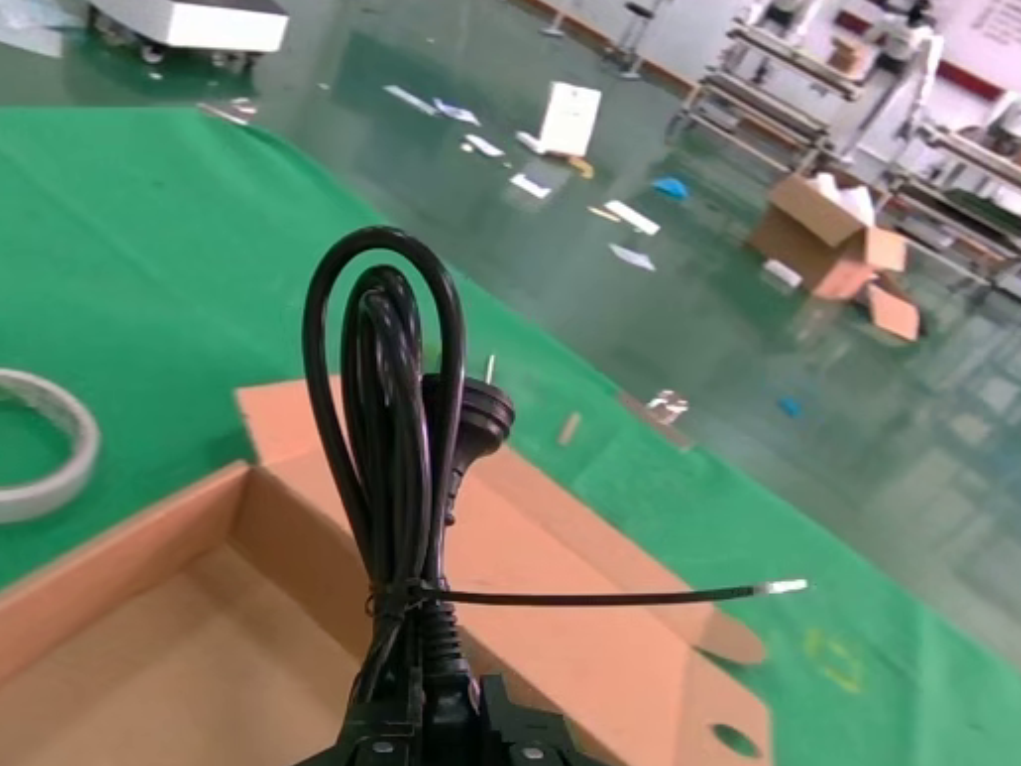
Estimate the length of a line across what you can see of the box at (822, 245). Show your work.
Real size ~ 58.0 cm
Edges: (767, 212), (873, 275)
Apparent size = sqrt((873 - 767)**2 + (275 - 212)**2) = 123 px
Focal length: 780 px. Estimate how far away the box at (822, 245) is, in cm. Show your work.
Depth = focal length * real size / apparent size = 780 * 58.0 / 123 = 367.8 cm
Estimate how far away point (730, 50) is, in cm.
587.8
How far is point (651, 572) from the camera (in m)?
0.507
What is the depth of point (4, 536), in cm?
34.7
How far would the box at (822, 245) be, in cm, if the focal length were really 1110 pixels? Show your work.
Depth = focal length * real size / apparent size = 1110 * 58.0 / 123 = 523.4 cm
